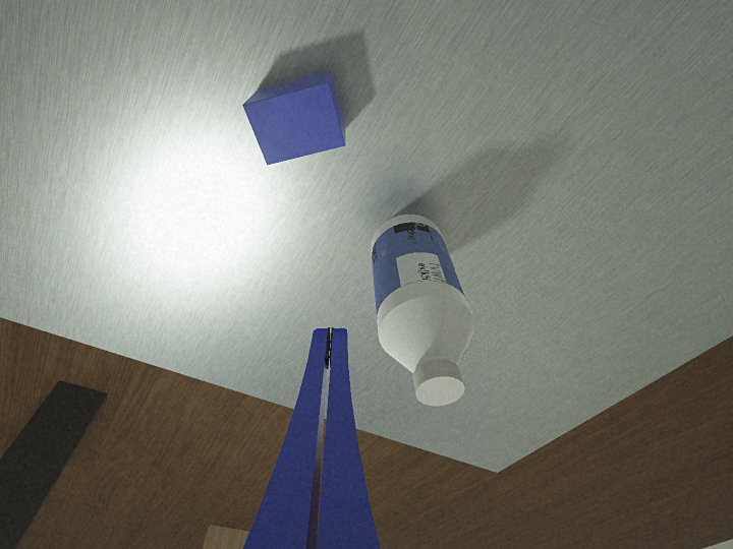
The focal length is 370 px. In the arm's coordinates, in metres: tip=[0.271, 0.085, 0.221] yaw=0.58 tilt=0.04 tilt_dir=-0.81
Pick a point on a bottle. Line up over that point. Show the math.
Bottle: at (420, 306)
Where the gripper would land: (340, 156)
Error right in the image ≈ 0.053 m
Error up in the image ≈ -0.059 m
Image right, in the arm's axes = (cos(yaw), sin(yaw)) = (cos(0.58), sin(0.58)) = (0.836, 0.548)
Image up, in the arm's axes = (-sin(yaw), cos(yaw)) = (-0.548, 0.836)
Move = error right × image right + error up × image up = 0.053 × (0.836, 0.548) + (-0.059) × (-0.548, 0.836) = (0.077, -0.020) m
Target = tip + move = (0.271, 0.085) + (0.077, -0.020) = (0.348, 0.065) m
Distance to move = √(0.077² + (-0.020)²) = 0.080 m
Lined up already (within 0.02 m)? 0.080 ≥ 0.02, so no
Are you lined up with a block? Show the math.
Block: at (296, 118)
Where the gripper would land: (340, 156)
Error right in the image ≈ -0.026 m
Error up in the image ≈ 0.040 m
Image right, in the arm's axes = (cos(yaw), sin(yaw)) = (cos(0.58), sin(0.58)) = (0.836, 0.548)
Image up, in the arm's axes = (-sin(yaw), cos(yaw)) = (-0.548, 0.836)
Move = error right × image right + error up × image up = -0.026 × (0.836, 0.548) + 0.040 × (-0.548, 0.836) = (-0.044, 0.019) m
Target = tip + move = (0.271, 0.085) + (-0.044, 0.019) = (0.227, 0.104) m
Distance to move = √((-0.044)² + 0.019²) = 0.048 m
Lined up (within 0.02 m)? 0.048 ≥ 0.02, so no
